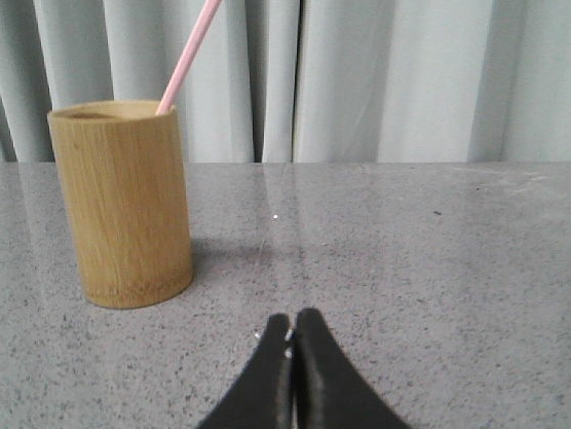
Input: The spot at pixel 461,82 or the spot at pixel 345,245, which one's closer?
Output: Between the spot at pixel 461,82 and the spot at pixel 345,245, the nearer to the camera turns out to be the spot at pixel 345,245.
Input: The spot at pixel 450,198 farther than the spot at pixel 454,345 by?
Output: The spot at pixel 450,198 sits deeper in the scene than the spot at pixel 454,345, by 24.5 centimeters.
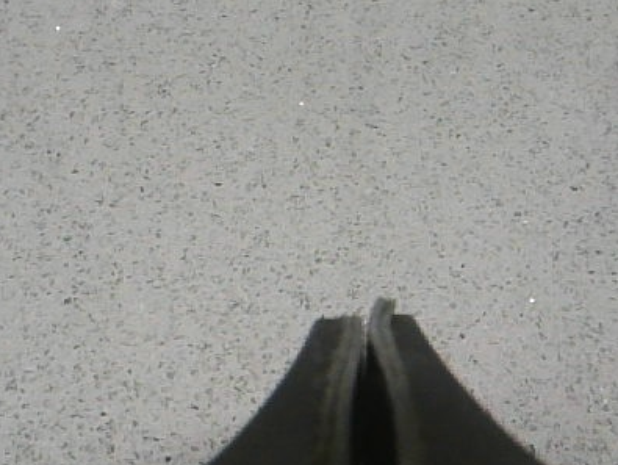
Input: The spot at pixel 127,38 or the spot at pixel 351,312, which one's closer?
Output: Between the spot at pixel 127,38 and the spot at pixel 351,312, the nearer to the camera turns out to be the spot at pixel 351,312.
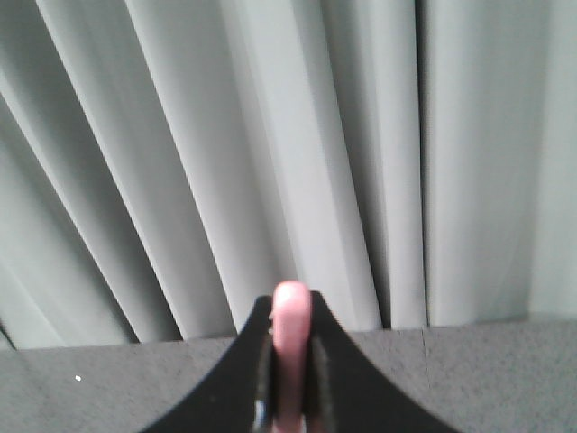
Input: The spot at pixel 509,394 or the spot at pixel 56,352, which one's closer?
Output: Between the spot at pixel 509,394 and the spot at pixel 56,352, the nearer to the camera turns out to be the spot at pixel 509,394.
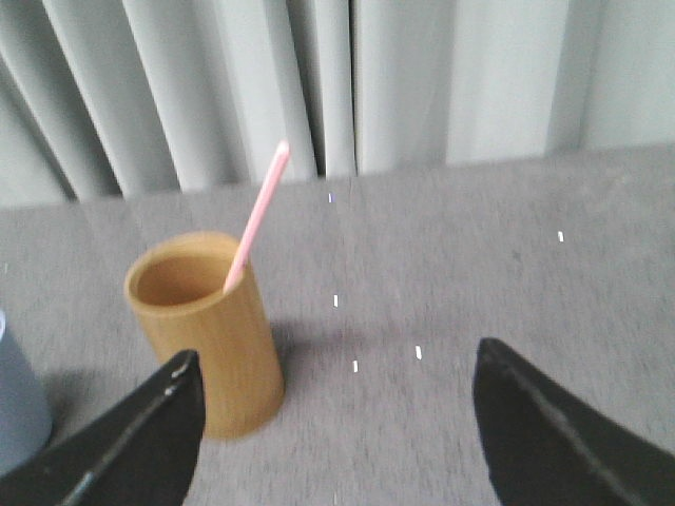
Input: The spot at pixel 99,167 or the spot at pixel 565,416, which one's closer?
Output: Between the spot at pixel 99,167 and the spot at pixel 565,416, the nearer to the camera turns out to be the spot at pixel 565,416.
